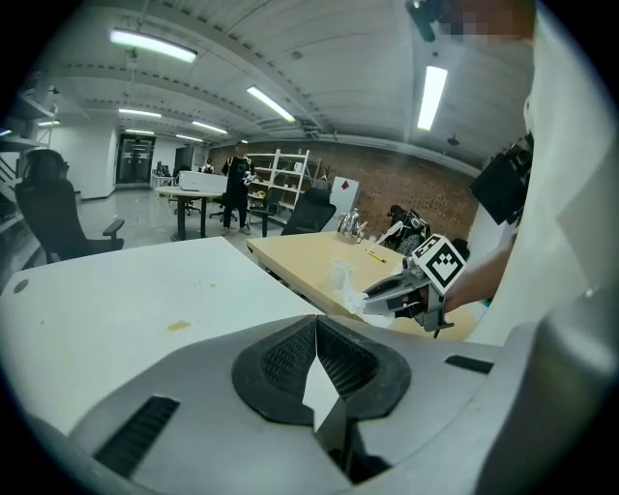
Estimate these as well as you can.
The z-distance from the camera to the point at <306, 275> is 46.0 cm.
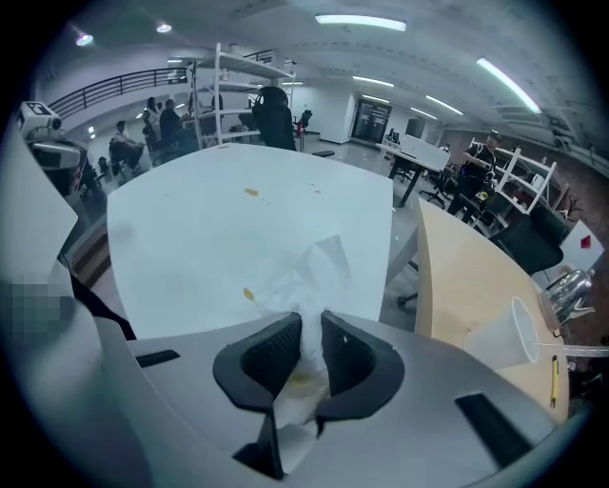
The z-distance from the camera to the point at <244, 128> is 196.6 cm.
